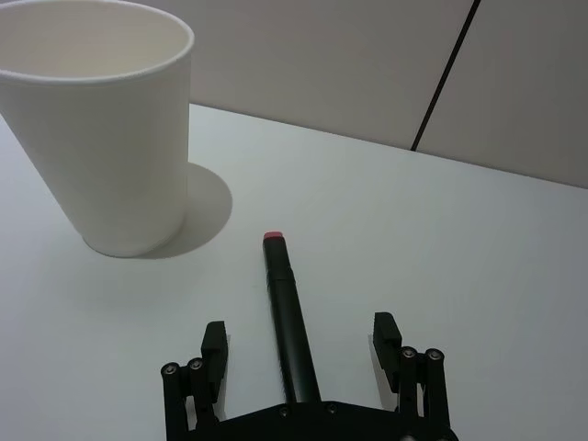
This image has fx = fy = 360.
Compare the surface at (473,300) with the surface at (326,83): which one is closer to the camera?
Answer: the surface at (473,300)
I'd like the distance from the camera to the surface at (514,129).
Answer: 30.0 cm
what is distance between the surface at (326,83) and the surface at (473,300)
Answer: 20.5 cm
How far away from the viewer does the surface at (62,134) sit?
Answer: 13.9 cm
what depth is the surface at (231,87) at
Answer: 33.1 cm
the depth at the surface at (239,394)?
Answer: 17.8 cm
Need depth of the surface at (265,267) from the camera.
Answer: 22.6 cm
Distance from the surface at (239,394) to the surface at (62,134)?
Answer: 14.1 cm
